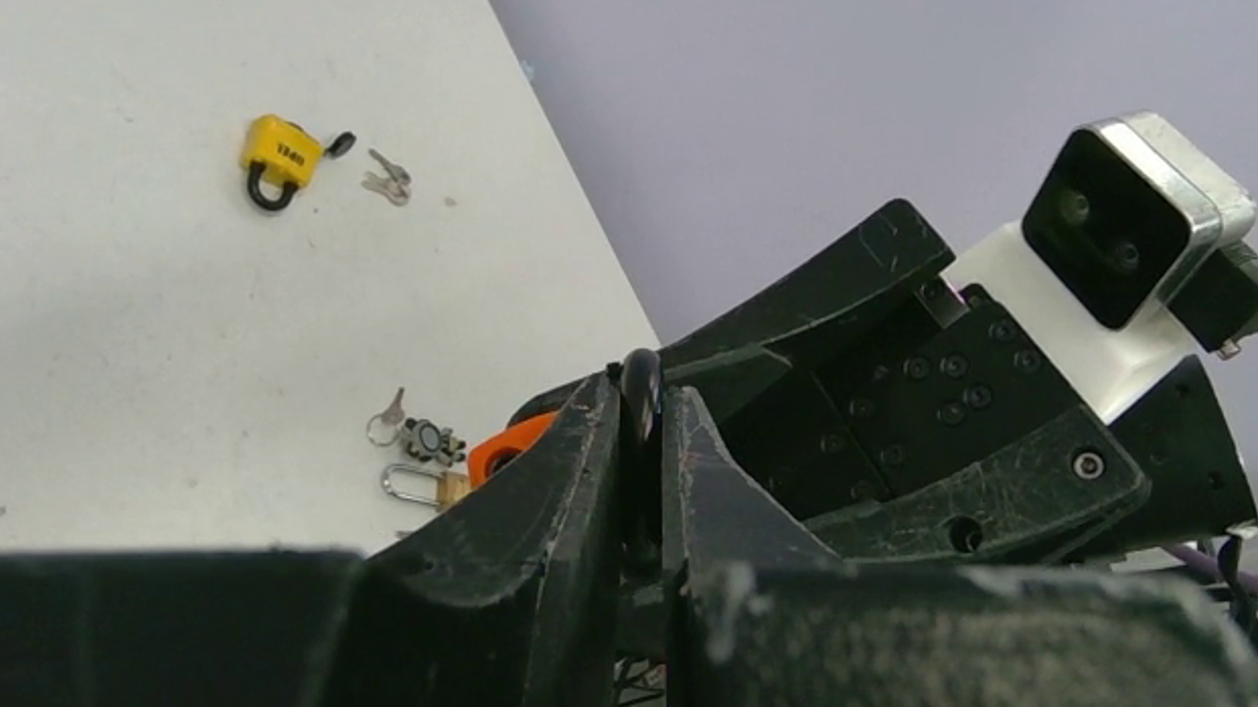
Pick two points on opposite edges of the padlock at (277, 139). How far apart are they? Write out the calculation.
Actual span ≈ 5.5 cm
Edge pixels: (257, 117), (311, 177)
Span in the image = √((311 - 257)² + (177 - 117)²) = 81 px
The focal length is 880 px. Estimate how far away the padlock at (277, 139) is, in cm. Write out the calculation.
Depth = focal length · actual span / span in the image = 880 · 5.5 / 81 = 59.8 cm
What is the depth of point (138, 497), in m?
0.492
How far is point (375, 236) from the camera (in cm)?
68.5
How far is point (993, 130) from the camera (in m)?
0.758
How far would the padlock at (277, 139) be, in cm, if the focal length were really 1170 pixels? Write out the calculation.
Depth = focal length · actual span / span in the image = 1170 · 5.5 / 81 = 79.4 cm
